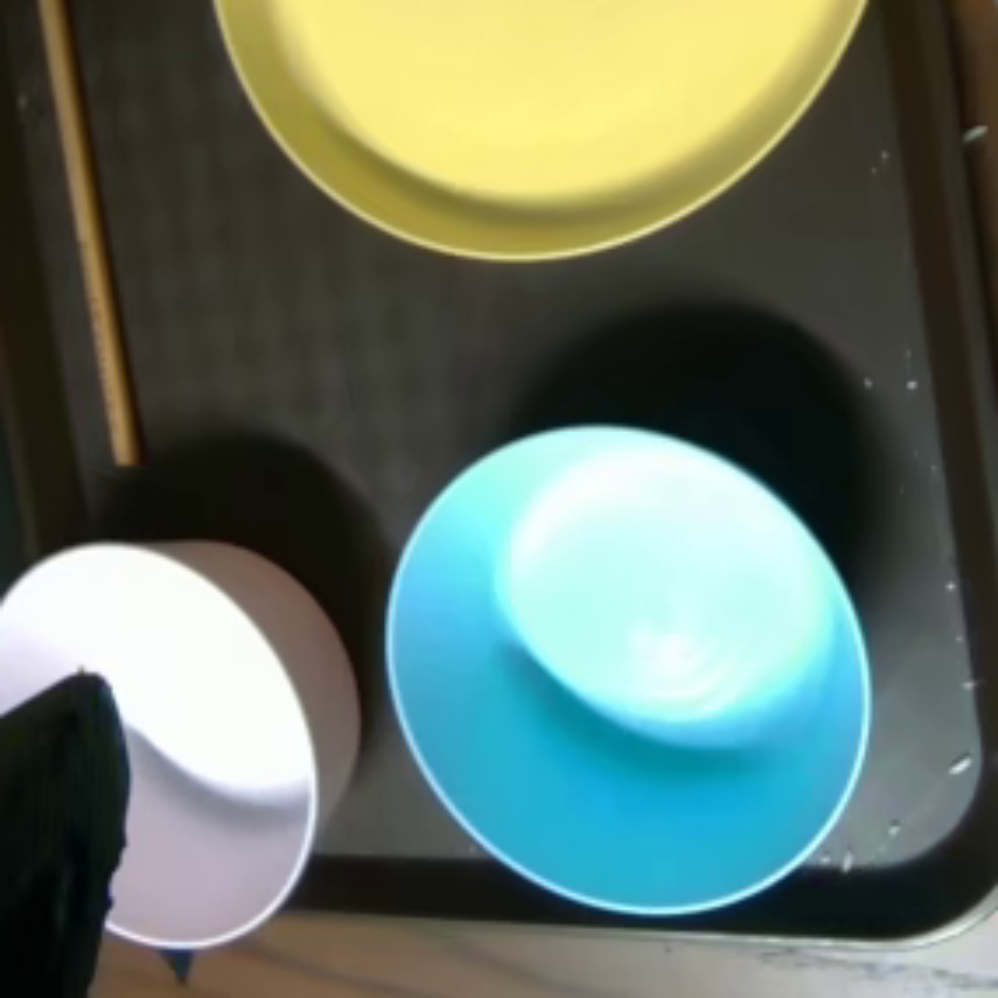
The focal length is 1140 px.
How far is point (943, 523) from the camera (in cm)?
28.6
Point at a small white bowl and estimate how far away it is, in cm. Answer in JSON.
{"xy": [89, 614], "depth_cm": 34.5}
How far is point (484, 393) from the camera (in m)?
0.33
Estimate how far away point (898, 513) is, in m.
0.29
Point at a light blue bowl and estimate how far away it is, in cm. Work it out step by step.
Pixel: (625, 635)
Edge pixels: (424, 772), (831, 569)
Apparent size = √((831 - 424)² + (772 - 569)²) = 455 px
Actual size ≈ 11.6 cm
Depth = focal length · actual size / apparent size = 1140 · 11.6 / 455 = 29.1 cm
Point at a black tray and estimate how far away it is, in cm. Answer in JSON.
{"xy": [351, 355], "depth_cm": 33.8}
